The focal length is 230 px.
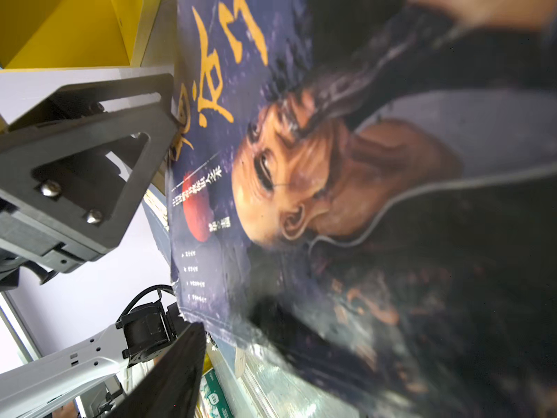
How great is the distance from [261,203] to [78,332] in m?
0.87

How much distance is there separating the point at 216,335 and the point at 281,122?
0.13m

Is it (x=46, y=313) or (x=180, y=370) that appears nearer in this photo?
(x=180, y=370)

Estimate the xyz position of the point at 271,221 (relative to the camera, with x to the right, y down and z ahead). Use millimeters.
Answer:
(-2, 4, 81)

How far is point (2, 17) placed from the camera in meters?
0.23

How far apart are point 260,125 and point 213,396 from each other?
83.3cm

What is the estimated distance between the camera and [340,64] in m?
0.05

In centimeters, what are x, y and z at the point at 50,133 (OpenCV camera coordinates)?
(-10.1, -3.1, 10.2)

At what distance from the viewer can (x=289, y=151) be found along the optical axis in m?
0.07

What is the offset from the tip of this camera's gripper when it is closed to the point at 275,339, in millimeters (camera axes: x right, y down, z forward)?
(1, 2, 1)

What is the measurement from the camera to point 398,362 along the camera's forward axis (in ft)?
0.20

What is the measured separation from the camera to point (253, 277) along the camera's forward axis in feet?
0.33

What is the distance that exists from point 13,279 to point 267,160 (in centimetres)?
22.5

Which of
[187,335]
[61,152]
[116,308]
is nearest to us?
[187,335]

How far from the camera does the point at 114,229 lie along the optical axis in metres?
0.13

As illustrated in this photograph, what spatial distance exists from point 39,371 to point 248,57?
49.4 centimetres

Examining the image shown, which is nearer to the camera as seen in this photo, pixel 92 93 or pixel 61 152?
pixel 61 152

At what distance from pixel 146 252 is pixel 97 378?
386 mm

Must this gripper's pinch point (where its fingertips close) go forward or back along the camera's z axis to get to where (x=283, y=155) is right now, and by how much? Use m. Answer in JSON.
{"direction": "back", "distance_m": 0.028}

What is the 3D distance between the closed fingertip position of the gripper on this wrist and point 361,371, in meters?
0.04

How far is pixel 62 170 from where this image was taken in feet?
0.38

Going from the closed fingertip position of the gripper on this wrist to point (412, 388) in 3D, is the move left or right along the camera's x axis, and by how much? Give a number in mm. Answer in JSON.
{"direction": "right", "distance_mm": 35}

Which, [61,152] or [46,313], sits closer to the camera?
[61,152]

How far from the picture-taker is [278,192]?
0.245ft

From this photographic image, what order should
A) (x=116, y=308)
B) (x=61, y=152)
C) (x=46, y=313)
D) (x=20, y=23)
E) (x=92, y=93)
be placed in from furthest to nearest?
(x=116, y=308) → (x=46, y=313) → (x=20, y=23) → (x=92, y=93) → (x=61, y=152)

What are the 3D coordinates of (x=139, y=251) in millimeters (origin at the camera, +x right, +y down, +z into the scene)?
(-422, 119, 714)

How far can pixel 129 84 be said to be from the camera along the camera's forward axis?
15.8 centimetres
